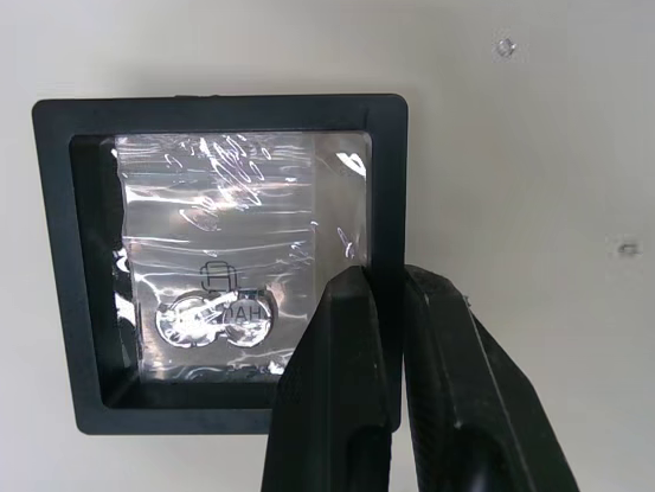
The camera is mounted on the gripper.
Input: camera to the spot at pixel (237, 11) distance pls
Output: 10.0 centimetres.
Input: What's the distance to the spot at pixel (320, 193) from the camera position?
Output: 9.3 centimetres.
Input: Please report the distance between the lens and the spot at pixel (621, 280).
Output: 10.3 centimetres.
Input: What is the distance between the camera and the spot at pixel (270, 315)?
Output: 9.9 centimetres.
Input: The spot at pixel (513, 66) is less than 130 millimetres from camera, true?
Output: Yes.
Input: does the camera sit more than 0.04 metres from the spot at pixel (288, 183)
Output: Yes.
